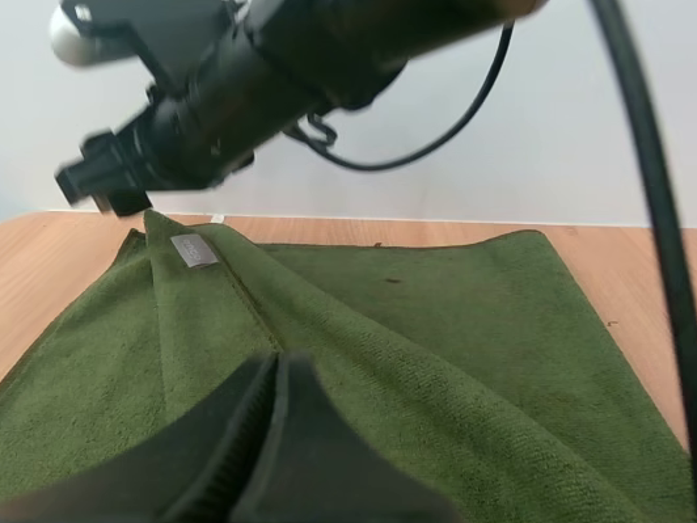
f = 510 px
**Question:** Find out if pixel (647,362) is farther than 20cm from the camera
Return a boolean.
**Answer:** True

